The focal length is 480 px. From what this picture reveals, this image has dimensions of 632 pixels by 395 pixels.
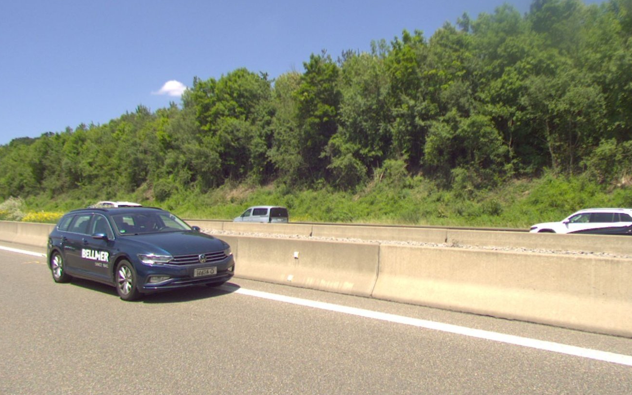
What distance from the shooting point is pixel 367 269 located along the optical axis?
7.63m

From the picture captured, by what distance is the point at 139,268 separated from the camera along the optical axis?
7.72 meters

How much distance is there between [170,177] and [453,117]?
133 feet

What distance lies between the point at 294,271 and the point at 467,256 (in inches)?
128

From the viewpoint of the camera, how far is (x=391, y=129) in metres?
44.0

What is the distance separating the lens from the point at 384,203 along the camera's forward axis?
1603 inches

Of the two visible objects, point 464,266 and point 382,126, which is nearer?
point 464,266

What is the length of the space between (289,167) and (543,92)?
24.2m

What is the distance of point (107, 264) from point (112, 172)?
77.3 meters

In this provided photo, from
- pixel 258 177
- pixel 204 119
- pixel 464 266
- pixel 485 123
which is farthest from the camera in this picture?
pixel 204 119

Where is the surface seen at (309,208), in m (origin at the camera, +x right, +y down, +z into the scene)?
(-0.59, 0.98, 45.07)

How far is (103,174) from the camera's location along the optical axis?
7798 centimetres

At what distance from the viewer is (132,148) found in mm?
72737

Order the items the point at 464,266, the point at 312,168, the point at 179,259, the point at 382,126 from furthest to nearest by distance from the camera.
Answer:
1. the point at 312,168
2. the point at 382,126
3. the point at 179,259
4. the point at 464,266

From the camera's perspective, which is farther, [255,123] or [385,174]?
[255,123]

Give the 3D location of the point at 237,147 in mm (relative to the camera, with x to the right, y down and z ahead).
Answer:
(-9142, -5721, 56518)

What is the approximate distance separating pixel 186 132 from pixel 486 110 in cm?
4134

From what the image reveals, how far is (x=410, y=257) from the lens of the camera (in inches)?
281

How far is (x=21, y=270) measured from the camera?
37.5ft

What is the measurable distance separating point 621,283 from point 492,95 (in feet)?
109

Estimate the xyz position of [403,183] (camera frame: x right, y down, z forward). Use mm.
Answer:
(7509, -1150, 41382)

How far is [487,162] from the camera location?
3909cm

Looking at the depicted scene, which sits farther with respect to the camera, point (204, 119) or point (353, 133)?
point (204, 119)
